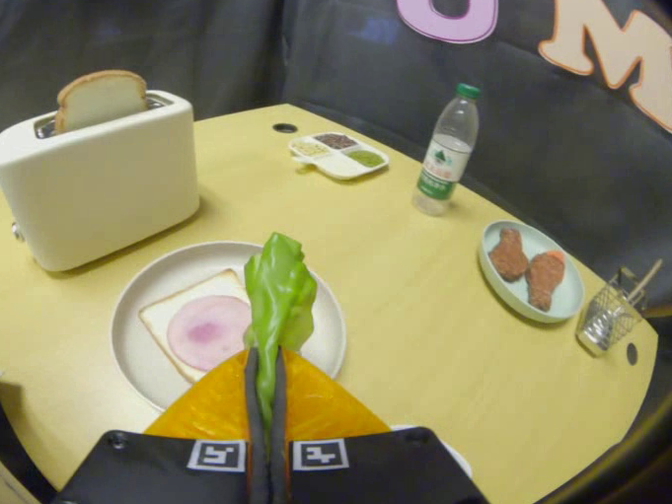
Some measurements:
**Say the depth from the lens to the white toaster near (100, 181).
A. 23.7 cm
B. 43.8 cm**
A.

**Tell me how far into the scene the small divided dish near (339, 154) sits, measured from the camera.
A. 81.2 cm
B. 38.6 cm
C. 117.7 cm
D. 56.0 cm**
D.

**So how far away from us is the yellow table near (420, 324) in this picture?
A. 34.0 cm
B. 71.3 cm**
A.

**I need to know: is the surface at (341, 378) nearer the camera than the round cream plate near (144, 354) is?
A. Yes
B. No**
B.

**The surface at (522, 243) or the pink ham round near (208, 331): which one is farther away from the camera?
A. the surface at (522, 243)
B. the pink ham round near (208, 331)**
A.

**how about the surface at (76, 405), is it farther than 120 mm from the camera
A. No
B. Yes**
B.

